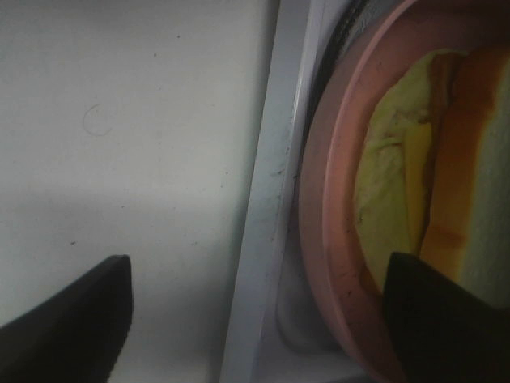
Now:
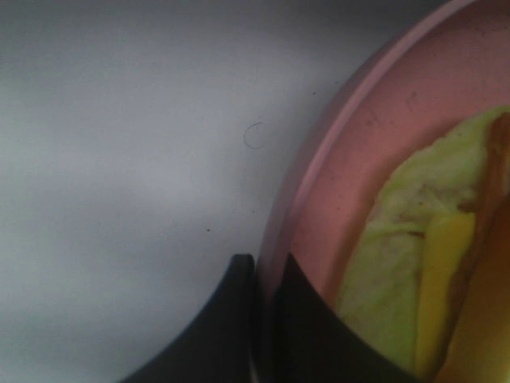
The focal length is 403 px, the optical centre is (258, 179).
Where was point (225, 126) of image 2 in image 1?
[56, 113]
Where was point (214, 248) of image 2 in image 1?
[91, 253]
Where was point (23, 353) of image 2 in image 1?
out of view
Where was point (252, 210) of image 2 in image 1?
[126, 199]
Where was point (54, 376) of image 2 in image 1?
out of view
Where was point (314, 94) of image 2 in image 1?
[157, 51]
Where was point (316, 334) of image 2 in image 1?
on the gripper
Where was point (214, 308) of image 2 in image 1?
on the gripper
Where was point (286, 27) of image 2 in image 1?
out of view
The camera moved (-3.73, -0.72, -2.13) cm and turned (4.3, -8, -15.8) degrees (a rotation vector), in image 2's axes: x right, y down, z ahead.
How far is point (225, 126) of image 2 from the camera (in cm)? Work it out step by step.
In image 1: (56, 113)
Lens distortion: small
Corrected for the turn = (56, 113) rotated by (-4.3, 8, 15.8) degrees = (143, 105)
Parallax in x = 143 - 225 = -82 px
Pixels from centre = 143 - 258 = -115 px
Depth = (focal length * move right - pixels from centre * move ahead) / parallax = (403 * (-3.73) - (-115) * (-2.13)) / (-82) = (-1503.19 - 244.95) / (-82) = -1748.14 / (-82) = 21.3 cm
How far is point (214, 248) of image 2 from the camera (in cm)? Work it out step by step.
In image 1: (91, 253)
Lens distortion: small
Corrected for the turn = (91, 253) rotated by (-4.3, 8, 15.8) degrees = (134, 241)
Parallax in x = 134 - 214 = -80 px
Pixels from centre = 134 - 258 = -124 px
Depth = (focal length * move right - pixels from centre * move ahead) / parallax = (403 * (-3.73) - (-124) * (-2.13)) / (-80) = (-1503.19 - 264.12) / (-80) = -1767.31 / (-80) = 22.1 cm
